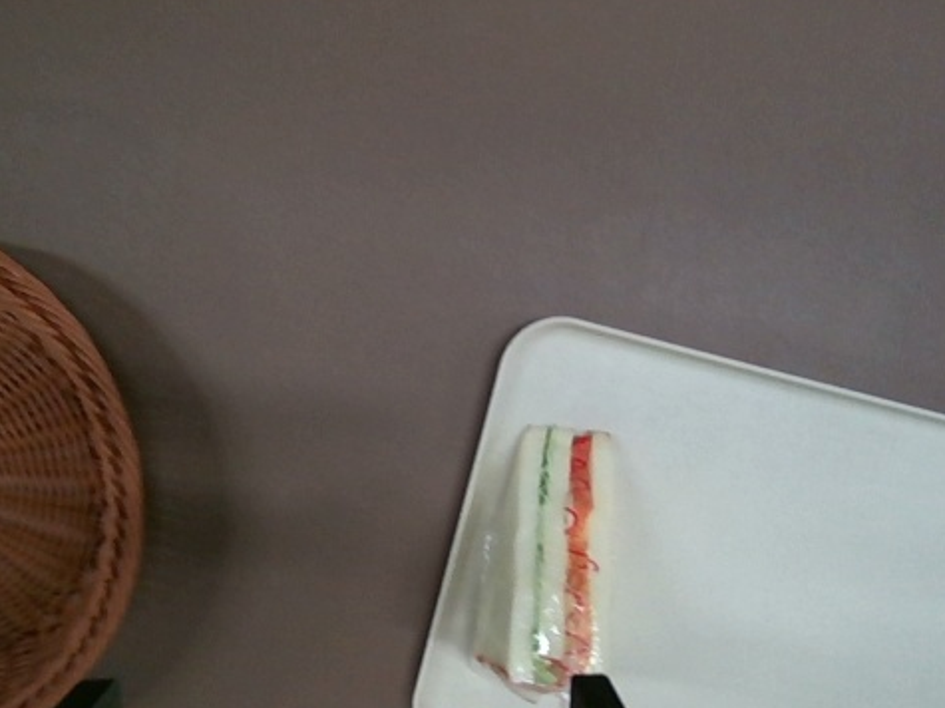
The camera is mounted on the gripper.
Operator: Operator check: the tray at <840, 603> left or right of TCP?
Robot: Right, that's it.
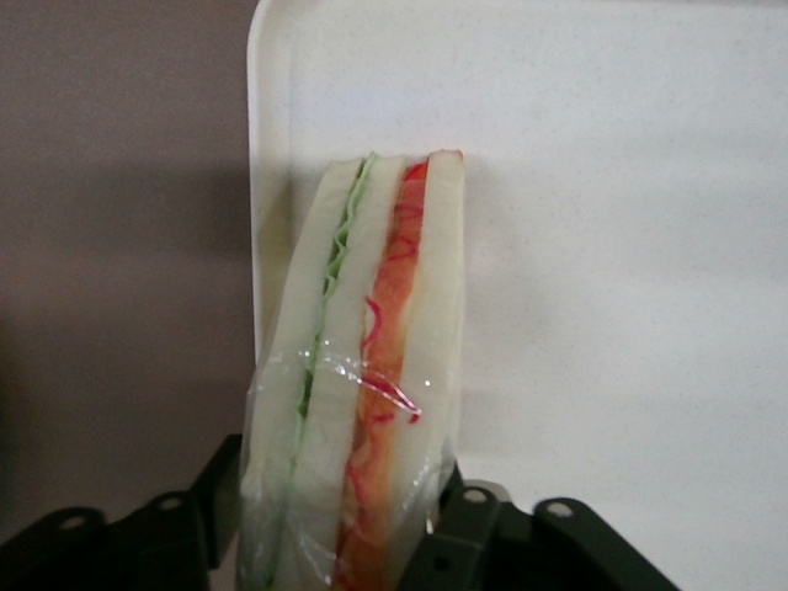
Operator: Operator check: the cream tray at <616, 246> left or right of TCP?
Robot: Right, that's it.
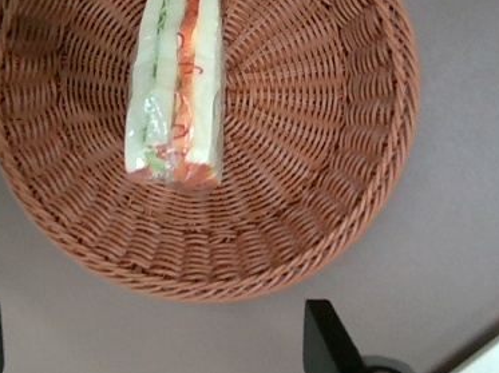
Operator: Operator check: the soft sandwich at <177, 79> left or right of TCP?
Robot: Left, that's it.
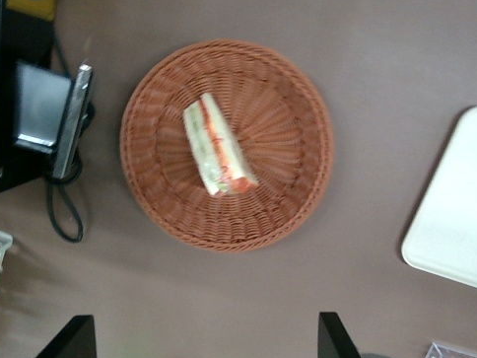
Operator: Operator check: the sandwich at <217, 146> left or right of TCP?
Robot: Left, that's it.
